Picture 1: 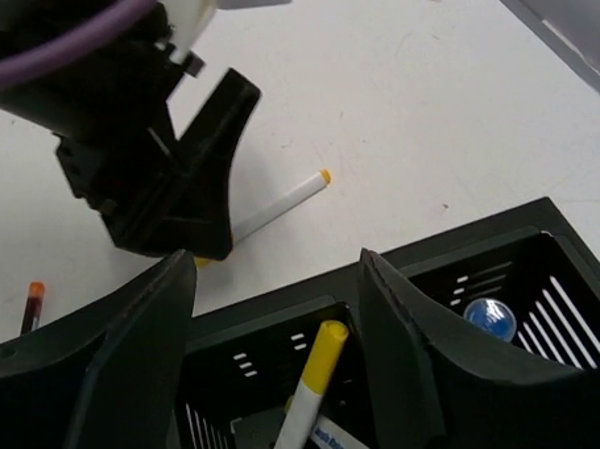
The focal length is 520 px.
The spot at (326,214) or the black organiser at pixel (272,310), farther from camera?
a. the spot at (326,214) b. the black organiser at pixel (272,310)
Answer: a
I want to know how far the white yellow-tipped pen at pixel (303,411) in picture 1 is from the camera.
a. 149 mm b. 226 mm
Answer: b
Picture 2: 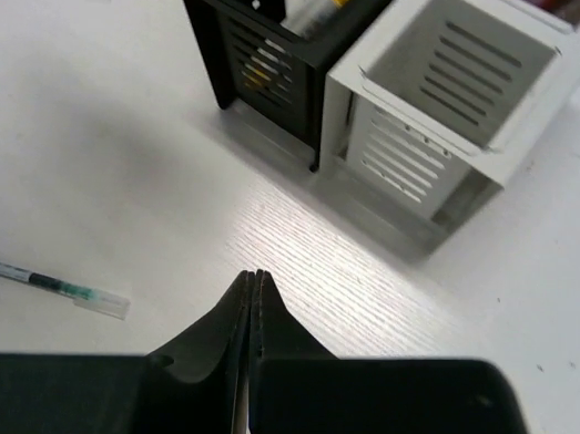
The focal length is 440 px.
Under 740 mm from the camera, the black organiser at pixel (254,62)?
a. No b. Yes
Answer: b
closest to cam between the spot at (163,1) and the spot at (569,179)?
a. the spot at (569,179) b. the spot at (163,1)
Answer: a
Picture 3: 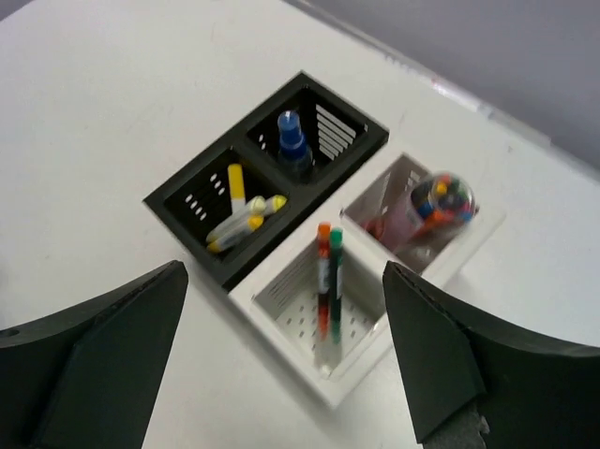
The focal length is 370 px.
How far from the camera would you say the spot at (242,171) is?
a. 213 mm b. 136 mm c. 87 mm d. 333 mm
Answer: d
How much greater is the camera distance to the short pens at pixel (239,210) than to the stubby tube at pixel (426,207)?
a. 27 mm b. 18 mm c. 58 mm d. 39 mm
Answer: c
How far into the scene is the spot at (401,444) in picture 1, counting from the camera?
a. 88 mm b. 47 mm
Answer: a
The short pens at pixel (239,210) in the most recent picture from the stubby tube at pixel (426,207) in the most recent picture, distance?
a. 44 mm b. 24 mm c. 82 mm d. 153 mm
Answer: d
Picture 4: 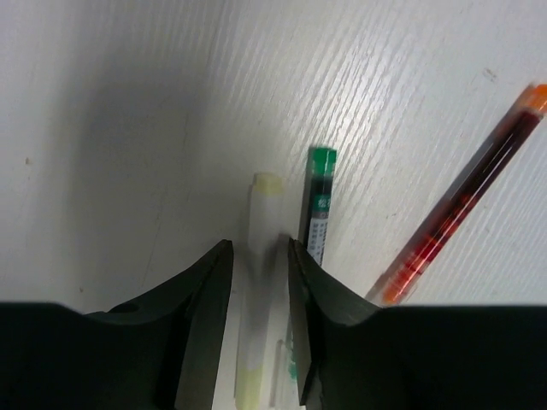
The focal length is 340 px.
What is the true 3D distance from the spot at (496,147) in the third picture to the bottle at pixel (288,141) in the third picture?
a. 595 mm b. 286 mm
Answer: b
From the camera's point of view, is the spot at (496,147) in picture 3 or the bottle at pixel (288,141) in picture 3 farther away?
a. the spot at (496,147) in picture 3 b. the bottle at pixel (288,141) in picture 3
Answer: a
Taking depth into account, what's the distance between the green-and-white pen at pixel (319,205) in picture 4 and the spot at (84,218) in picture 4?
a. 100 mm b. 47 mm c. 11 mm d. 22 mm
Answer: a
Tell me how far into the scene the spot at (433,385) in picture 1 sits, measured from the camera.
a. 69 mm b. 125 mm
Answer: a
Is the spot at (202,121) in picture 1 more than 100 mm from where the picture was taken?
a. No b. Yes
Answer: b
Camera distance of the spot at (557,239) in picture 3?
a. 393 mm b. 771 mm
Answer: a
